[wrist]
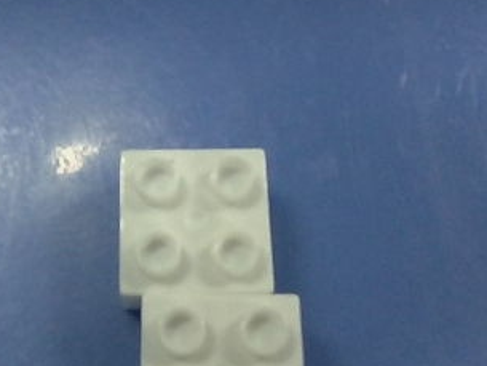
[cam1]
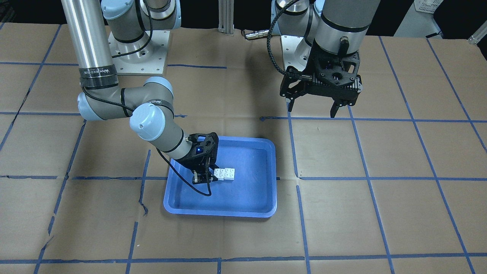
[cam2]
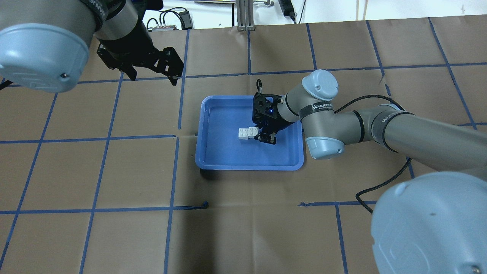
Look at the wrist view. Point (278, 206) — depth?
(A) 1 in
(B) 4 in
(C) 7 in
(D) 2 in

C

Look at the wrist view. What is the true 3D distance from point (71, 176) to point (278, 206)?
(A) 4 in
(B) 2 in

B

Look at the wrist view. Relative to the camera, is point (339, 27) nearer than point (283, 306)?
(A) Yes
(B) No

B

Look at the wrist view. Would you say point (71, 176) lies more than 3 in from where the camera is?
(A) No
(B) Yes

B

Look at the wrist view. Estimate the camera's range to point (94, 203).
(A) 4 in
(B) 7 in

B

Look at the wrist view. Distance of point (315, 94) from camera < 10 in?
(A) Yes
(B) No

A

